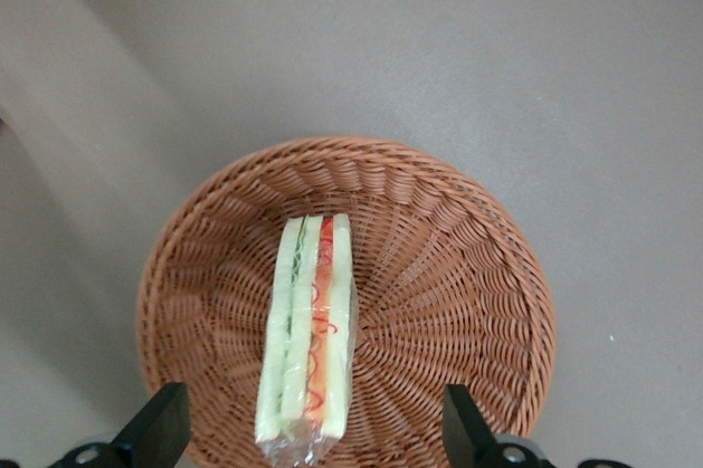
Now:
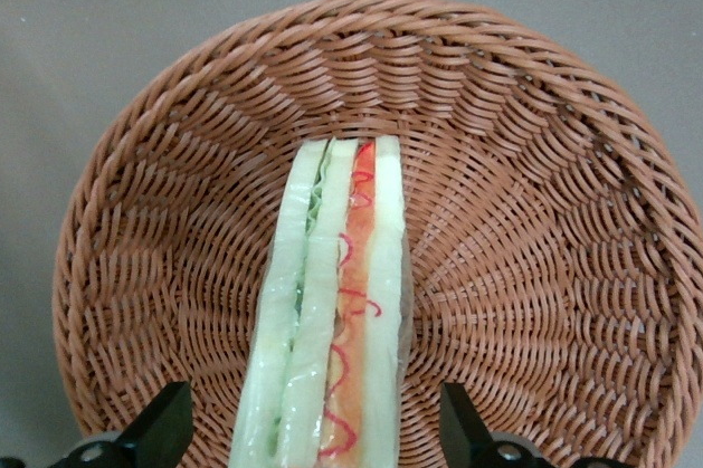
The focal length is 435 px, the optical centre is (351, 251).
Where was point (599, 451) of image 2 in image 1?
[499, 407]
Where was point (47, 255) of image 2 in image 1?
[120, 300]
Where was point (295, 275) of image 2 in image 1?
[286, 312]
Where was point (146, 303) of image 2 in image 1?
[193, 329]
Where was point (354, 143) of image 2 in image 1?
[321, 218]
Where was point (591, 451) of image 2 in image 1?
[495, 408]
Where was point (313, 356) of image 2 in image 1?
[298, 358]
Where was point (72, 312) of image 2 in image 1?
[148, 340]
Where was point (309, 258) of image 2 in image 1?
[294, 300]
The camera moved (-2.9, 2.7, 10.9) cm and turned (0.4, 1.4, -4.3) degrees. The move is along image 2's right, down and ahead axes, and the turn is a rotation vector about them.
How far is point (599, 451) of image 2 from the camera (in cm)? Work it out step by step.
Match in image 1: (499, 407)
Lens distortion: small
Corrected for the turn = (499, 407) rotated by (-0.4, -1.4, 4.3) degrees = (475, 419)
Shift in x = 475 − 599 = -124 px
Pixels from centre = 475 − 351 = 124 px
Depth = (focal length × move right − pixels from centre × move ahead) / shift = (435 × (-2.9) − 124 × 10.9) / (-124) = (-1261.5 − 1351.6) / (-124) = -2613.1 / (-124) = 21.1 cm
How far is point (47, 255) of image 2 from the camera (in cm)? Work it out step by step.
Match in image 1: (120, 300)
Lens distortion: small
Corrected for the turn = (120, 300) rotated by (-0.4, -1.4, 4.3) degrees = (103, 286)
Shift in x = 103 − 47 = 56 px
Pixels from centre = 103 − 351 = -248 px
Depth = (focal length × move right − pixels from centre × move ahead) / shift = (435 × (-2.9) − (-248) × 10.9) / 56 = (-1261.5 − (-2703.2)) / 56 = 1441.7 / 56 = 25.7 cm
